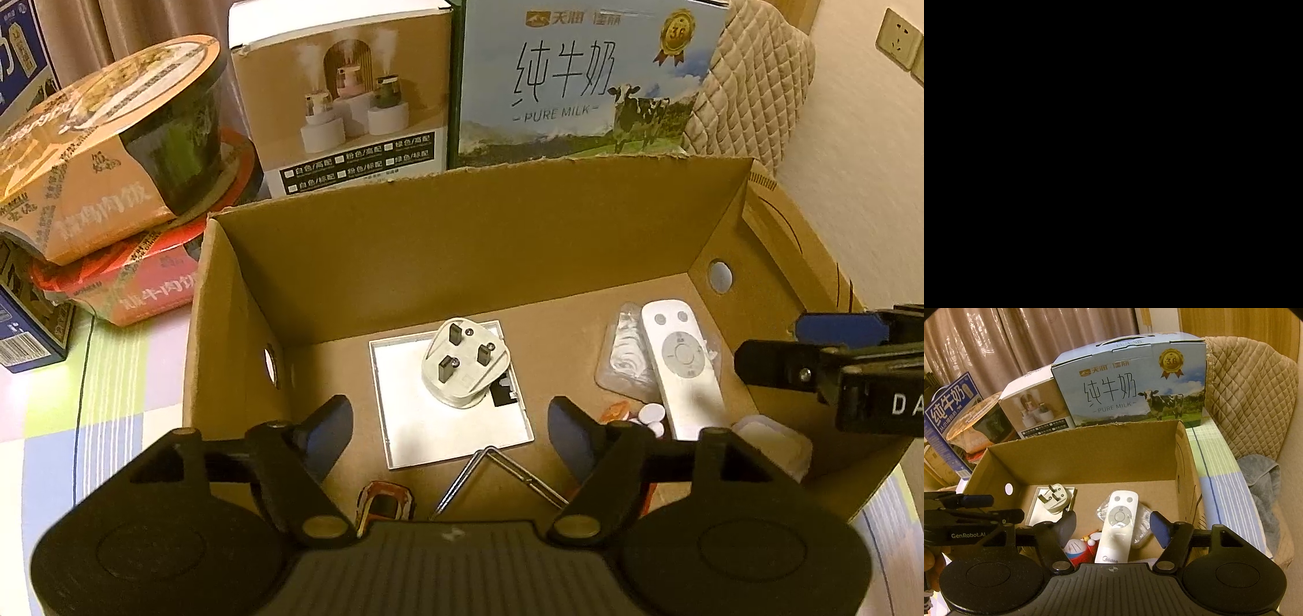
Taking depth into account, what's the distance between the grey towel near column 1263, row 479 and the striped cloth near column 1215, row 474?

Around 368mm.

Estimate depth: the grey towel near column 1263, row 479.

Around 445mm.

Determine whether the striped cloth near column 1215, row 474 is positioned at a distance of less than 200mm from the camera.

No.

